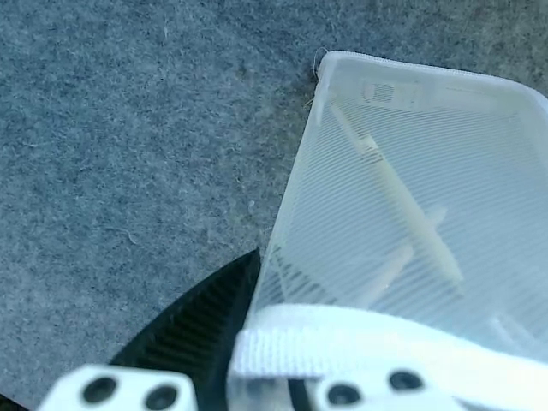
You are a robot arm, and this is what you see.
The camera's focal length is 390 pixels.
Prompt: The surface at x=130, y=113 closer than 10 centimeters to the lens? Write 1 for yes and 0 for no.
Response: 0

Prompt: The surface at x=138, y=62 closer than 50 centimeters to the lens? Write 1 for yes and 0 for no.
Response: 1

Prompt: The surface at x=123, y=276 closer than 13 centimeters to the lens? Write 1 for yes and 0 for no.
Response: 0

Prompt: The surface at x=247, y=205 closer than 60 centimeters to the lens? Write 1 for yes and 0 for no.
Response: 1

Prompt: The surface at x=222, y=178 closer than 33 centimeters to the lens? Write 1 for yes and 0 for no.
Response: 1

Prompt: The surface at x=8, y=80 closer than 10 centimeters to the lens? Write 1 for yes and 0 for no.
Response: 0

